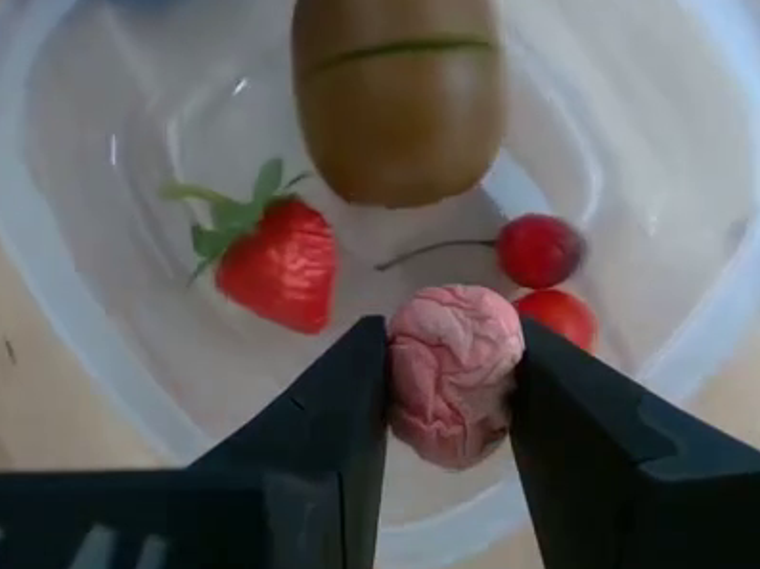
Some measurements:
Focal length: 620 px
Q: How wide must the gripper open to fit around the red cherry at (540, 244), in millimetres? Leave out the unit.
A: 23
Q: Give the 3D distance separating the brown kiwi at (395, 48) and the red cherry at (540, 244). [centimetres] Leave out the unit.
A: 6.9
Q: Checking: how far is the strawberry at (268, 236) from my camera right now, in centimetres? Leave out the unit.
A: 15.8
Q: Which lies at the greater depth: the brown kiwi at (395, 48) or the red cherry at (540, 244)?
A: red cherry
